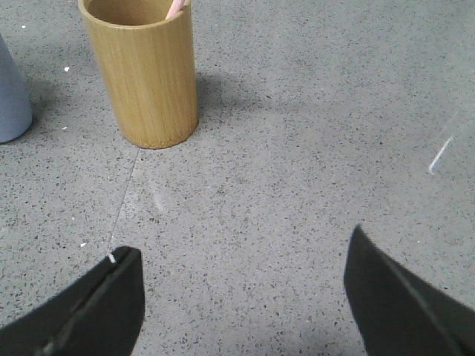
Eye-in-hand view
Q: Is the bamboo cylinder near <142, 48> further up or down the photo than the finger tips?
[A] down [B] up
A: B
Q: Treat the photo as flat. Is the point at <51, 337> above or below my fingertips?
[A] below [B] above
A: A
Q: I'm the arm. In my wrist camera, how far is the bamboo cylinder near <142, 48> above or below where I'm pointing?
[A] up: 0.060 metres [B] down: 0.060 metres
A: A
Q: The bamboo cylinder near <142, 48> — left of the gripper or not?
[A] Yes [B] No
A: A
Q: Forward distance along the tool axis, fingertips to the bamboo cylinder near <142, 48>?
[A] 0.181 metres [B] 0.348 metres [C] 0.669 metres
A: A
